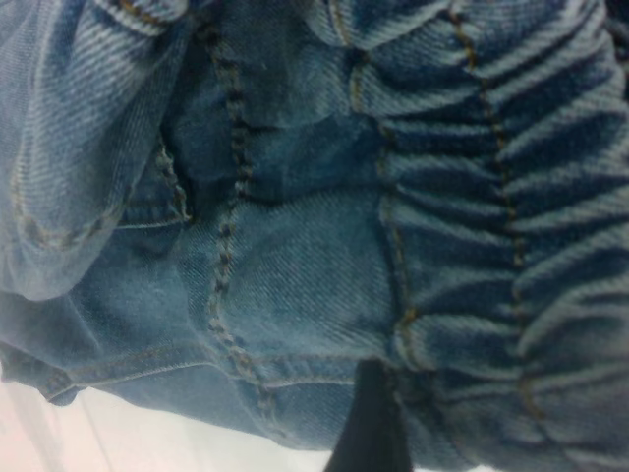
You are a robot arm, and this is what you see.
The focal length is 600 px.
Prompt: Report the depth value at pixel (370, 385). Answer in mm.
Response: Approx. 109 millimetres.

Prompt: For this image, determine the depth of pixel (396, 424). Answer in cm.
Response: Approx. 9.5 centimetres.

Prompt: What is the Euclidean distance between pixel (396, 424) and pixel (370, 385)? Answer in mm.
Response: Approx. 15 millimetres.

